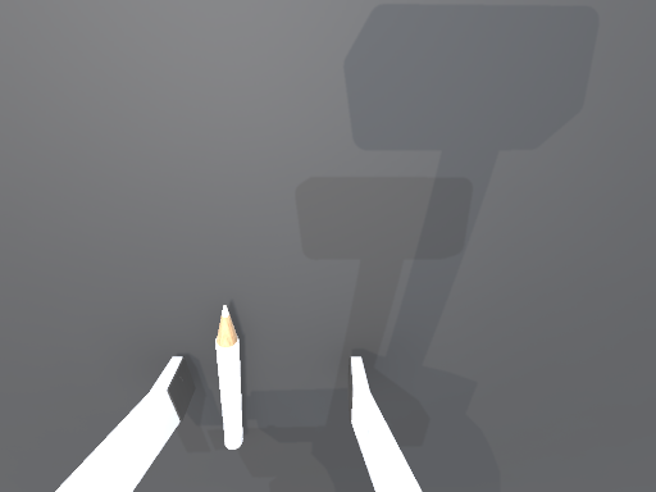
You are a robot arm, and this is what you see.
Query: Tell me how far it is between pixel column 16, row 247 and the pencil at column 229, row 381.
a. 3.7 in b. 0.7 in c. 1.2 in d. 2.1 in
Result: a. 3.7 in
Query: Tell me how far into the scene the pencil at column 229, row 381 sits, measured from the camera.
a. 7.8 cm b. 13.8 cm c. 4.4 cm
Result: b. 13.8 cm
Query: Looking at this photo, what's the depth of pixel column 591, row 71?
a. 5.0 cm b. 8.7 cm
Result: b. 8.7 cm
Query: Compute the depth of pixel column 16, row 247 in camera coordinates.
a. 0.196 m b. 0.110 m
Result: b. 0.110 m
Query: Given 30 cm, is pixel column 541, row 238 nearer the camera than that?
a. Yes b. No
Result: a. Yes
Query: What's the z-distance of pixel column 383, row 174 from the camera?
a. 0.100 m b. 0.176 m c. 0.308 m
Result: a. 0.100 m
